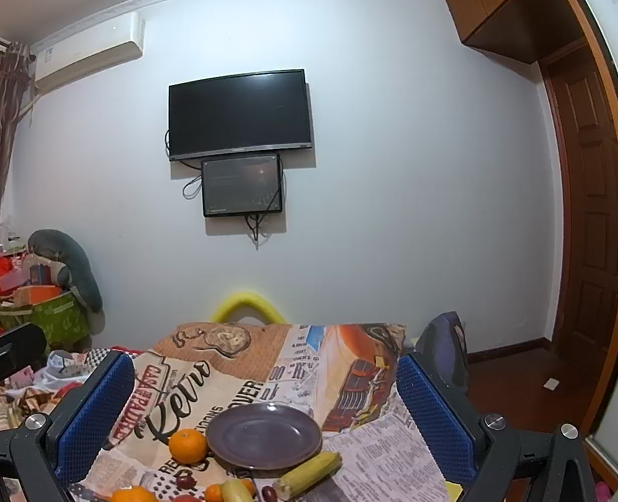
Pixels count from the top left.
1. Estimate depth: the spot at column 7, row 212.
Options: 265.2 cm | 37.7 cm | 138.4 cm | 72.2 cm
138.4 cm
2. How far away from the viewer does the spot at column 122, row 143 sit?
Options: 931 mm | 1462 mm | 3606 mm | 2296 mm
1462 mm
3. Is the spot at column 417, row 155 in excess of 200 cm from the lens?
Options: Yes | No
No
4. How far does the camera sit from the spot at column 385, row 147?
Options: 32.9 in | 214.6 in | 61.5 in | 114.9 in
61.5 in
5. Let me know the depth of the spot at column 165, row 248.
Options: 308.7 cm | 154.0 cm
154.0 cm
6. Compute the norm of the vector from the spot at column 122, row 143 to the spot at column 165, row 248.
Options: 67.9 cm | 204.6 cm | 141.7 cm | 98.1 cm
67.9 cm
